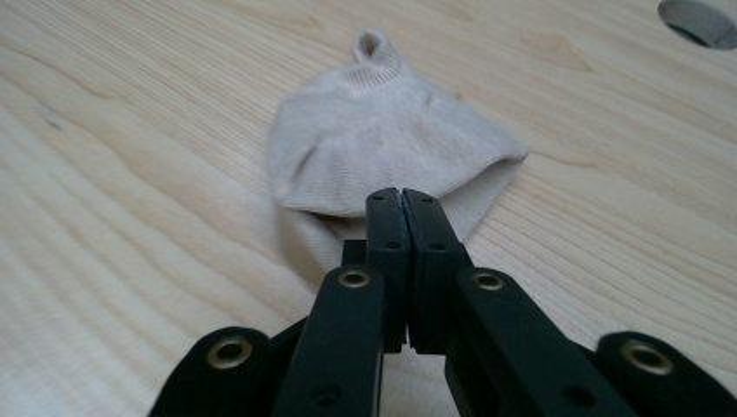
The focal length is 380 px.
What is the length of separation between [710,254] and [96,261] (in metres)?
0.221

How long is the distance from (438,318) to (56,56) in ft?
0.632

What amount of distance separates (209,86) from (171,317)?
0.322ft

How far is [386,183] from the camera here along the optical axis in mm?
106

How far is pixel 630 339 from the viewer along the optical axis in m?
0.059

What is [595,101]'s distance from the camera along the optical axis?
0.181 m

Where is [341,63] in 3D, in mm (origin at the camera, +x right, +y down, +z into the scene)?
(-12, -68, 176)

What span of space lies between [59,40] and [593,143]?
0.242m

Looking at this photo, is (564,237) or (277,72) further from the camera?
(277,72)

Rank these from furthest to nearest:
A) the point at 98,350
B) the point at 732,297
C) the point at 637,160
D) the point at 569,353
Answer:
1. the point at 637,160
2. the point at 732,297
3. the point at 98,350
4. the point at 569,353

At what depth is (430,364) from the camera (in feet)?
0.379

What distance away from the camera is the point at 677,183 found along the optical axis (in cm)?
16.1

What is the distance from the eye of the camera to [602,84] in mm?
188

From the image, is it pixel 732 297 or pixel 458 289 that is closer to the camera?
pixel 458 289

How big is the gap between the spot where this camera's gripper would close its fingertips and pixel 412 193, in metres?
0.017

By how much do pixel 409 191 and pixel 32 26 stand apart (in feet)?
0.629

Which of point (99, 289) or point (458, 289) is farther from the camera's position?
point (99, 289)

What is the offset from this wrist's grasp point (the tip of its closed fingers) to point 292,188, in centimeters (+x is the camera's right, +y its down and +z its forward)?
(-3.2, -1.3, 0.3)

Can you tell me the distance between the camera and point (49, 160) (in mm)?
137

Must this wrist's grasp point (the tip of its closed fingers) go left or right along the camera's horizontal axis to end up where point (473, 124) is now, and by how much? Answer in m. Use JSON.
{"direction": "right", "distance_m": 0.028}

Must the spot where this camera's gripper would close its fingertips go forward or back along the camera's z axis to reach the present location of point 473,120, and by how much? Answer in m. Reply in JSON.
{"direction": "forward", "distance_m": 0.020}

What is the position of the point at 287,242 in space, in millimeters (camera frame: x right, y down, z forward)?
(-28, 12, 131)

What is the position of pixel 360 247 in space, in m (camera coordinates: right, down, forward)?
(-0.002, 0.009, 0.088)

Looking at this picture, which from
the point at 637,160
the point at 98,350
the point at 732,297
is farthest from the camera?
the point at 637,160

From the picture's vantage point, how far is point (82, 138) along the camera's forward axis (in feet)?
0.470

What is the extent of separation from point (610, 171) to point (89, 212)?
0.667ft

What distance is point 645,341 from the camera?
59 millimetres
